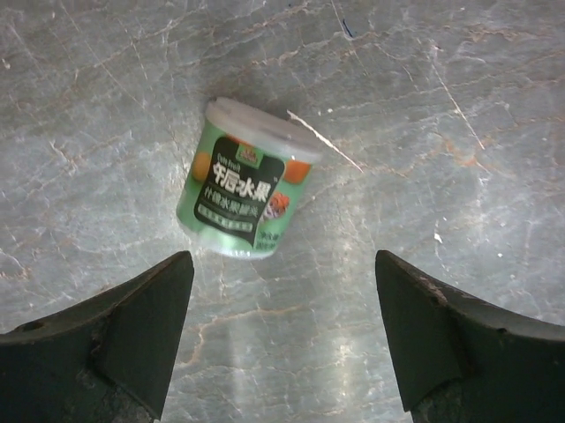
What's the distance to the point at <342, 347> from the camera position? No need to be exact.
Approx. 29 centimetres
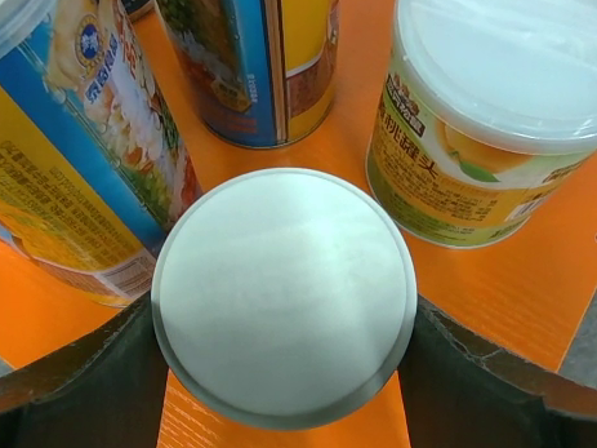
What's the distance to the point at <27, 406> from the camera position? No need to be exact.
Approx. 7 centimetres
